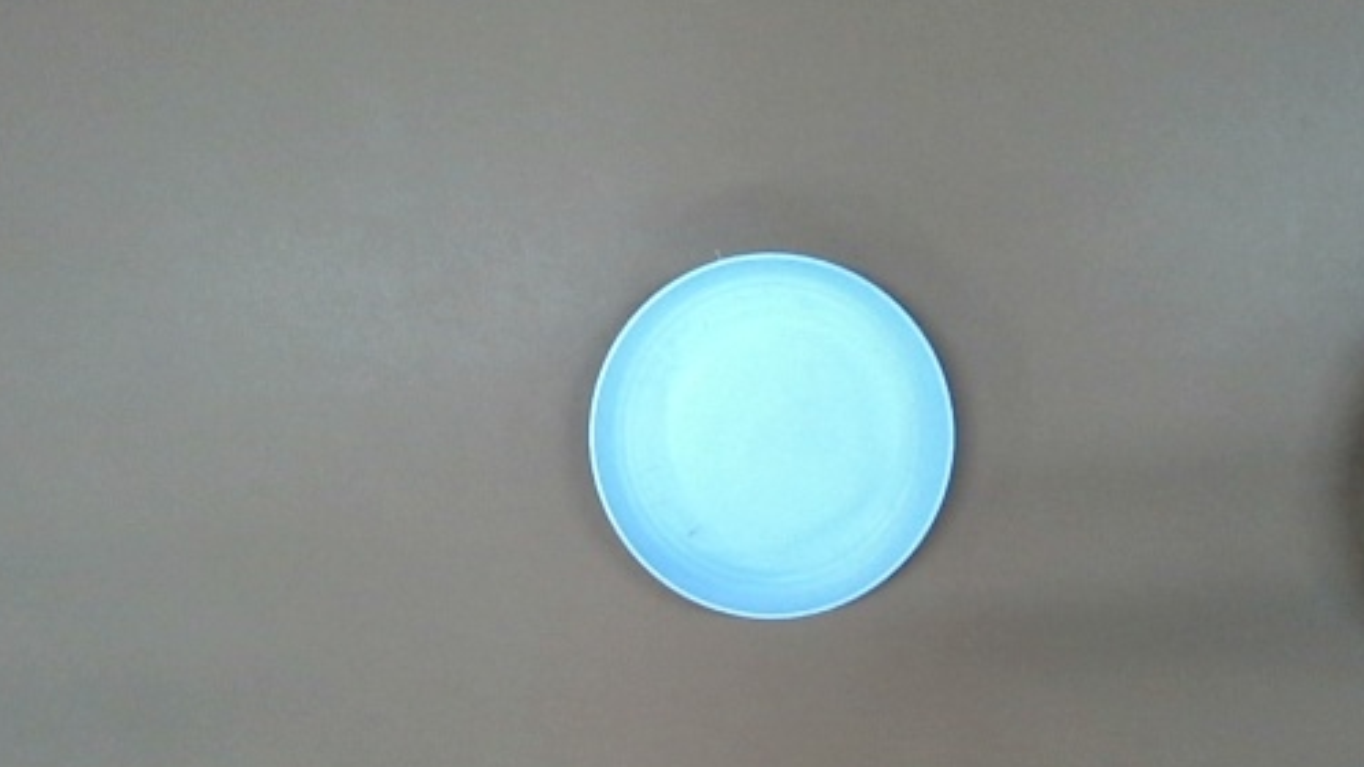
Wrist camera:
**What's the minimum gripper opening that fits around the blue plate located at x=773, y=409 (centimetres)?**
19.8

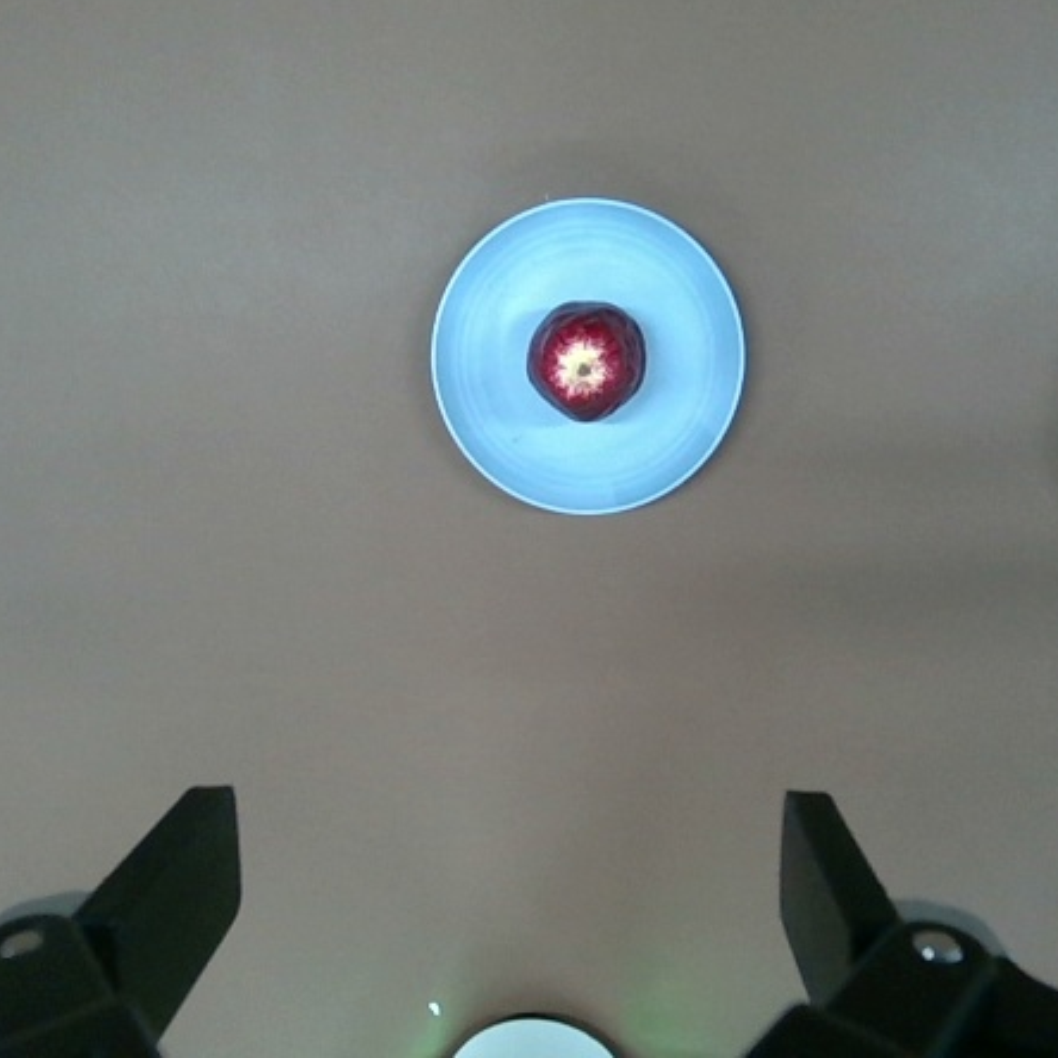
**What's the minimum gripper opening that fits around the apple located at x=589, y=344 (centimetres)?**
6.7

